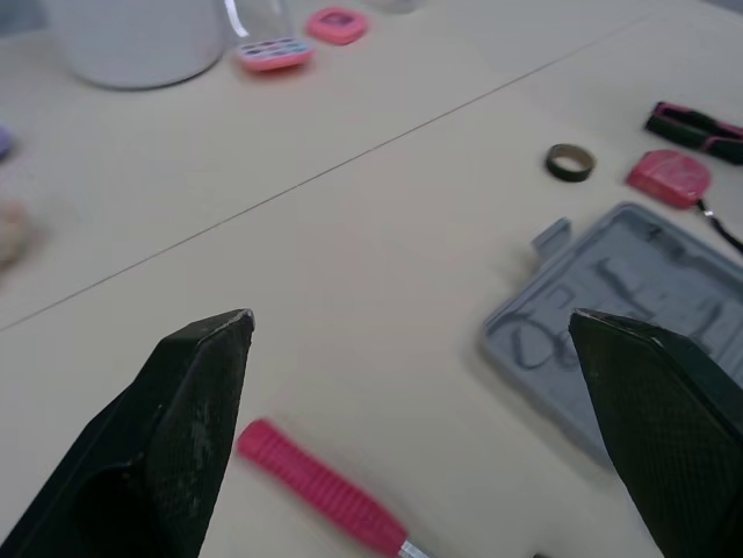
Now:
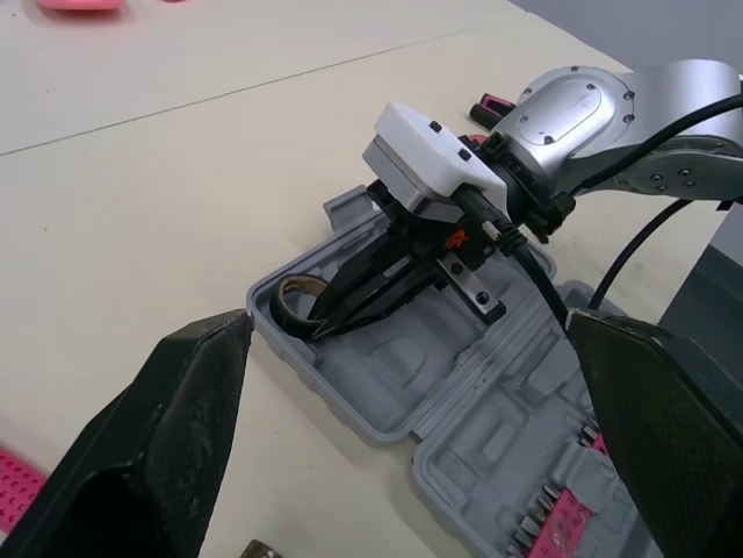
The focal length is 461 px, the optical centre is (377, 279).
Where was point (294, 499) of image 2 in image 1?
[547, 518]
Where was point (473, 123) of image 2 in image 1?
[652, 136]
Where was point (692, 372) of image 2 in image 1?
on the gripper
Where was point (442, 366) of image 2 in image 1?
hidden
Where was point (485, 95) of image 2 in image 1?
[659, 104]
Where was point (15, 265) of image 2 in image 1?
[280, 307]
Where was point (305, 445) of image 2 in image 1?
[548, 469]
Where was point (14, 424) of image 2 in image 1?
[313, 443]
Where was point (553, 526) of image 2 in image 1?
out of view
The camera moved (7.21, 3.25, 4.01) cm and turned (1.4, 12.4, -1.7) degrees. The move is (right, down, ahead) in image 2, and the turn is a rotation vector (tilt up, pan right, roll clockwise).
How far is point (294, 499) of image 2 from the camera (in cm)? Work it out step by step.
Match in image 1: (547, 518)
Lens distortion: small
With the camera's turn undone = (547, 518) rotated by (-1.4, -12.4, 1.7) degrees = (435, 523)
Shift in x = 435 - 294 = 141 px
Pixels from centre = 435 - 377 = 58 px
Depth = (focal length × move right - pixels from centre × move ahead) / shift = (461 × 7.21 - 58 × 4.01) / 141 = (3323.81 - 232.58) / 141 = 3091.23 / 141 = 21.9 cm
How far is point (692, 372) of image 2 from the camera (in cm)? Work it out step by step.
Match in image 1: it moves with the camera, so can't triangulate
Depth by eye ≈ 6.7 cm
